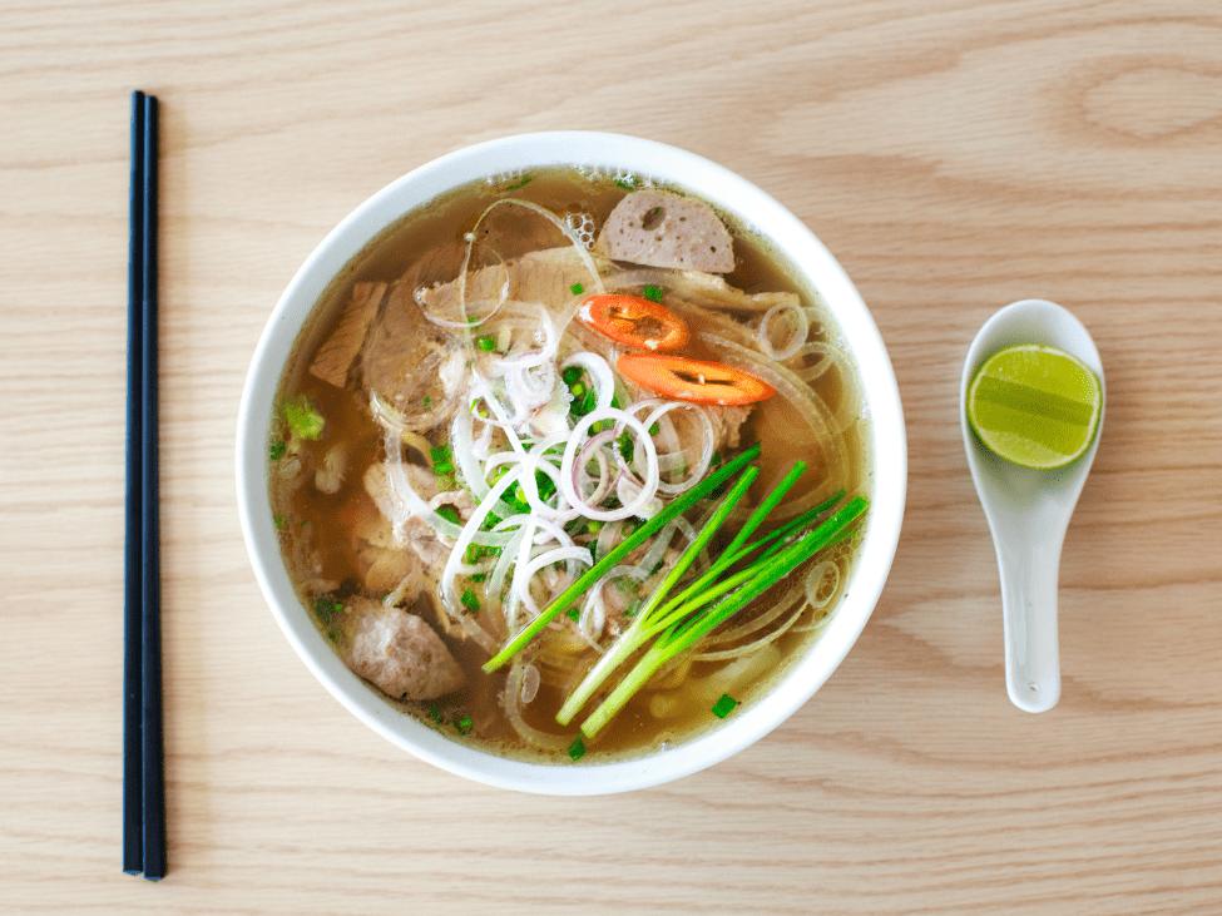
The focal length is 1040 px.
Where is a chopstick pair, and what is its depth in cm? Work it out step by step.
Pixel: (142, 524)
Opposite edges: (142, 98), (142, 869)
Size in pixels = 869 − 98 = 771 px
True size ≈ 24.9 cm
Depth = focal length × true size / size in pixels = 1040 × 24.9 / 771 = 33.6 cm
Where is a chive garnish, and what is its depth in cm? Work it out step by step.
Pixel: (716, 614)
Opposite edges: (558, 717), (864, 499)
Size in pixels = √((864 − 558)² + (717 − 499)²) = 376 px
True size ≈ 11.2 cm
Depth = focal length × true size / size in pixels = 1040 × 11.2 / 376 = 31.0 cm
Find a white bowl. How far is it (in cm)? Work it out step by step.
Pixel: (728, 202)
Opposite edges: (252, 362), (894, 543)
Size in pixels = √((894 − 252)² + (543 − 362)²) = 667 px
True size ≈ 19.0 cm
Depth = focal length × true size / size in pixels = 1040 × 19.0 / 667 = 29.6 cm
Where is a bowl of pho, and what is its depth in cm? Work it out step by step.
Pixel: (573, 464)
Opposite edges: (242, 404), (899, 519)
Size in pixels = √((899 − 242)² + (519 − 404)²) = 667 px
True size ≈ 20.6 cm
Depth = focal length × true size / size in pixels = 1040 × 20.6 / 667 = 32.1 cm
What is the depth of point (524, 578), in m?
0.315
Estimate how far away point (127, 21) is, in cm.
34.9
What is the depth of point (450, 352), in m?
0.325
